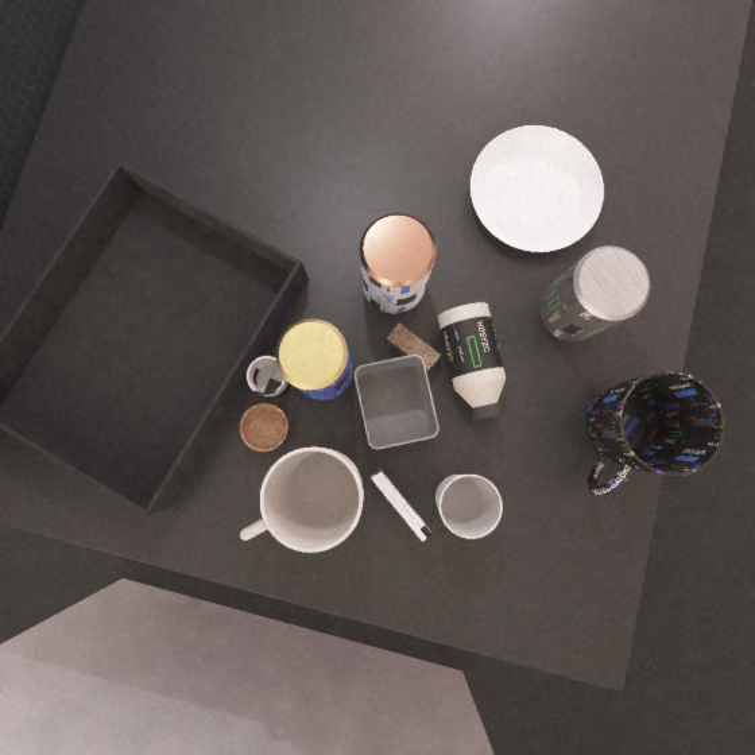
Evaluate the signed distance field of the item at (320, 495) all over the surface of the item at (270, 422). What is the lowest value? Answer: 23 millimeters.
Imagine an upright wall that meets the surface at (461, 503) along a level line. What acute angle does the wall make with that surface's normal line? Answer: 0 deg.
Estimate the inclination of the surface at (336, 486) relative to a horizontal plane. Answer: 0 deg.
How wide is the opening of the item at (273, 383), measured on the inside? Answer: 37 millimeters.
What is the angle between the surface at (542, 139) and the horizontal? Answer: 45 deg.
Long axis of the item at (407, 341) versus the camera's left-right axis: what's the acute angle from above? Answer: 39 deg.
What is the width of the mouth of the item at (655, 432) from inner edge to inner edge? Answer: 94 millimeters.
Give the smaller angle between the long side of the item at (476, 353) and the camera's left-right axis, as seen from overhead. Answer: 78 deg.
